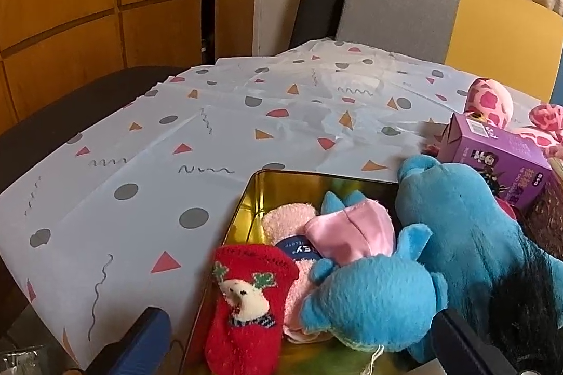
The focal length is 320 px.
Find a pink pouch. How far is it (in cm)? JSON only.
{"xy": [350, 236], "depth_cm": 21.7}
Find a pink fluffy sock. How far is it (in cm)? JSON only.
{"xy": [287, 221], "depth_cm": 26.3}
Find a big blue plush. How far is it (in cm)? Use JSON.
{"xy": [464, 239], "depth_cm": 20.2}
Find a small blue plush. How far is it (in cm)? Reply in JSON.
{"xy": [371, 304], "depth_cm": 16.4}
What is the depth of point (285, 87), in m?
0.559
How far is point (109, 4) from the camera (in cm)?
62.3
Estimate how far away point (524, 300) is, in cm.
15.7
